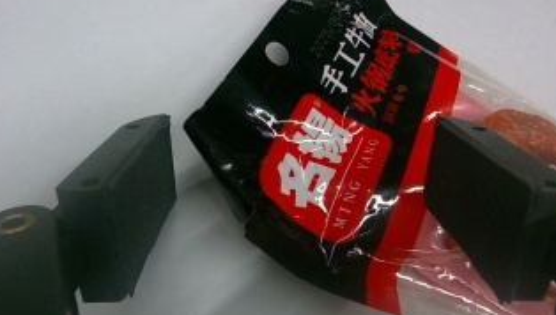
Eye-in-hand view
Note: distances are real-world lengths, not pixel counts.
From pixel (261, 87) to pixel (94, 18) it is 6.4 cm.
Between pixel (425, 75) and pixel (270, 169), the lens is nearest to pixel (270, 169).
Pixel (305, 252) lies at roughly 9.3 cm from the camera.
From the camera's viewpoint, the farther of pixel (218, 117) and pixel (94, 18) is pixel (94, 18).
